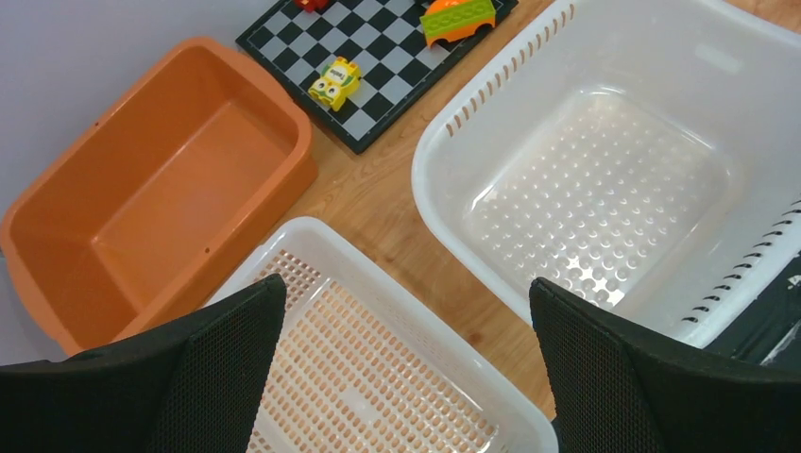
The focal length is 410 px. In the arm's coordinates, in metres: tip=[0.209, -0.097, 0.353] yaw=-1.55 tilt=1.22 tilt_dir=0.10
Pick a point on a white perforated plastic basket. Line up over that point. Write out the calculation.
White perforated plastic basket: at (382, 386)
Where the gripper would land: (472, 344)
Gap right in the picture: about -0.104 m
Gap up in the picture: about -0.048 m
Picture right, in the arm's axes = (cos(yaw), sin(yaw)) = (cos(-1.55), sin(-1.55)) = (0.021, -1.000)
Picture up, in the arm's axes = (-sin(yaw), cos(yaw)) = (1.000, 0.021)
Move = gap right * picture right + gap up * picture up = -0.104 * (0.021, -1.000) + (-0.048) * (1.000, 0.021) = (-0.050, 0.103) m
New position = tip + move = (0.209, -0.097) + (-0.050, 0.103) = (0.159, 0.006) m
Length of the move = sqrt((-0.050)^2 + 0.103^2) = 0.114 m
Lined up before the move (within 0.02 m)? 0.114 >= 0.02, so no
